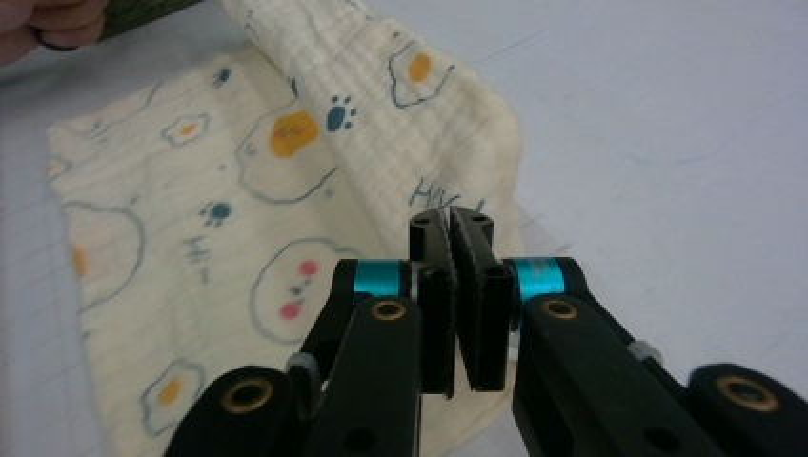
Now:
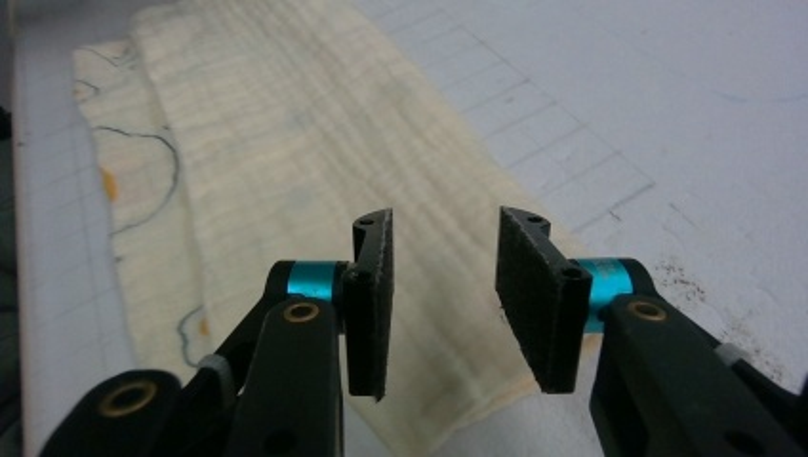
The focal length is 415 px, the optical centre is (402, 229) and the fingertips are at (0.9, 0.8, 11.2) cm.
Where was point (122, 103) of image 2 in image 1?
[92, 178]
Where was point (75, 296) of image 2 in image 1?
[44, 372]
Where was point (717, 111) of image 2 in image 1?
[627, 173]
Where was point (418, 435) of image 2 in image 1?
out of view
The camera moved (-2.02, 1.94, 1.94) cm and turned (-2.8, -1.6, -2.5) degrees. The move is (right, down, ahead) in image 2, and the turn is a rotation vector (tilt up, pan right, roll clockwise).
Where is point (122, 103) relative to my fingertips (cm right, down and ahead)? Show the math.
Same point in image 1: (92, 178)
Lens distortion: small
Without the rotation = (92, 178) rotated by (2.8, 1.6, 2.5) degrees = (110, 145)
Shift in y = 145 − 103 = 42 px
Pixels from centre = 145 − 229 = -84 px
Depth = (focal length × move down − pixels from centre × move ahead) / shift = (415 × 1.94 − (-84) × 1.94) / 42 = (805.1 − (-162.96)) / 42 = 968.06 / 42 = 23.0 cm
Right of the camera ≈ -15.7 cm
Down from the camera ≈ -7.1 cm
Offset = (right, down, depth) − fingertips = (-15.7, -7.1, 23.0) − (0.9, 0.8, 11.2) = (-16.6, -7.9, 11.8) cm
Between the fingers? no
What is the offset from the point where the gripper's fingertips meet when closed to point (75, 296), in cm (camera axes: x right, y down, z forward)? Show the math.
Same point in image 1: (44, 372)
Lens distortion: small
Without the rotation = (44, 372) rotated by (2.8, 1.6, 2.5) degrees = (63, 332)
Shift in y = 332 − 296 = 36 px
Pixels from centre = 332 − 229 = 103 px
Depth = (focal length × move down − pixels from centre × move ahead) / shift = (415 × 1.94 − 103 × 1.94) / 36 = (805.1 − 199.82) / 36 = 605.28 / 36 = 16.8 cm
Right of the camera ≈ -13.4 cm
Down from the camera ≈ 2.7 cm
Offset = (right, down, depth) − fingertips = (-13.4, 2.7, 16.8) − (0.9, 0.8, 11.2) = (-14.3, 1.9, 5.6) cm
Between the fingers? no
